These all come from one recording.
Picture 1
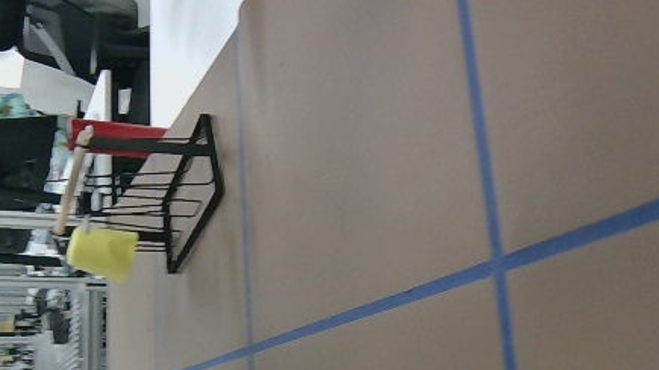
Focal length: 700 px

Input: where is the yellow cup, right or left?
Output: left
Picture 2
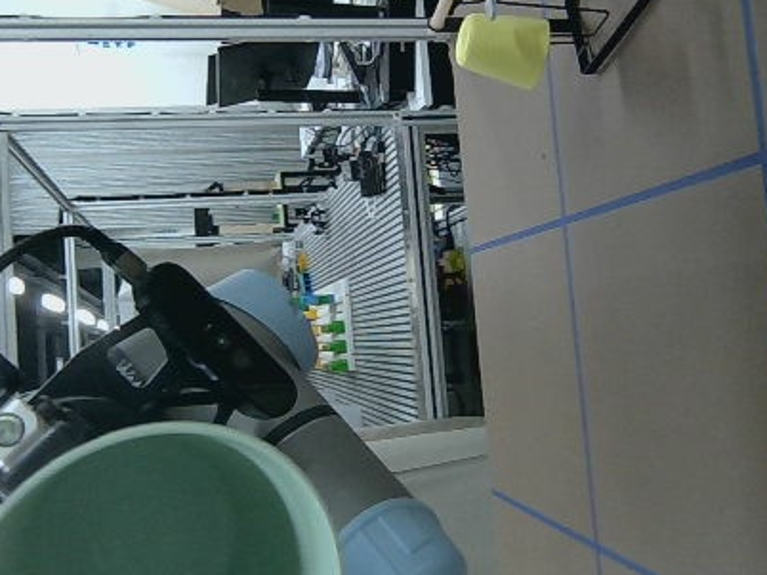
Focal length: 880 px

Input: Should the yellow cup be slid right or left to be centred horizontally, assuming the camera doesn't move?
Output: left
